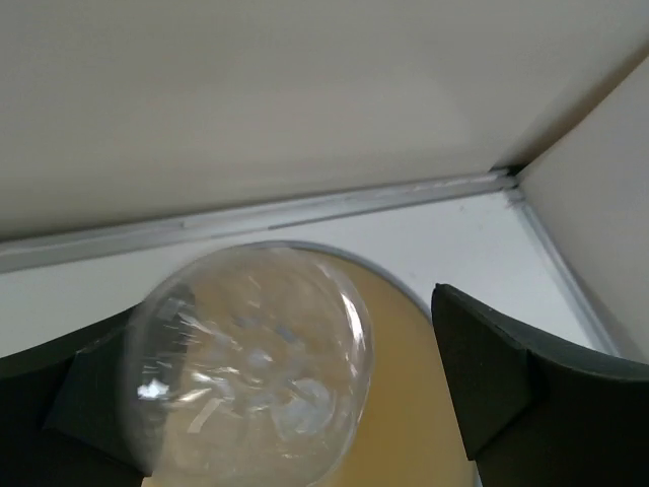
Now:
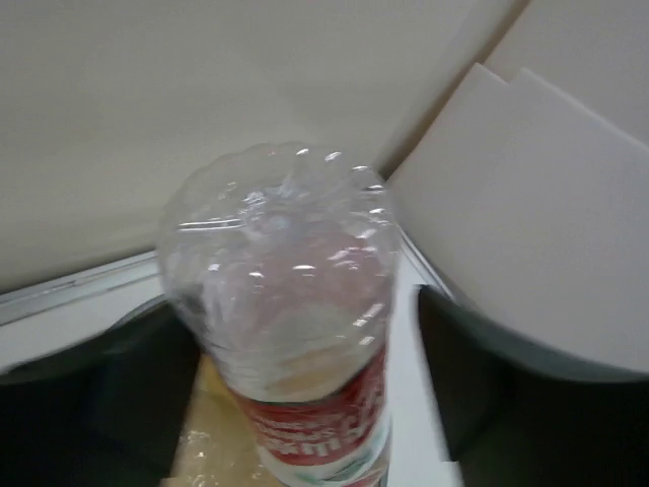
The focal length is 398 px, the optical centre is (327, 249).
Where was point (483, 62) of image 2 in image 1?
out of view
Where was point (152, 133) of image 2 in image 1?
[270, 74]
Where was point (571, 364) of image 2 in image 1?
on the gripper
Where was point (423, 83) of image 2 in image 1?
[604, 43]
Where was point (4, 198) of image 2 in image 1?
[125, 128]
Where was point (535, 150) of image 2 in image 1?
out of view
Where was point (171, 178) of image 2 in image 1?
[285, 128]
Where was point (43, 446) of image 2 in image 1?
on the gripper
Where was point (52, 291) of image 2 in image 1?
[162, 229]
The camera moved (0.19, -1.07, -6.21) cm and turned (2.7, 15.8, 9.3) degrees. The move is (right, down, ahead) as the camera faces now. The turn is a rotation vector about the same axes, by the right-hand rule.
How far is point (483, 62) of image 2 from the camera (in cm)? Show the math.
Match in image 1: out of view, so can't triangulate
Depth by eye ~ 72.8 cm
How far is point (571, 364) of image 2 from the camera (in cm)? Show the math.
Match in image 1: it moves with the camera, so can't triangulate
Depth by eye ~ 7.4 cm
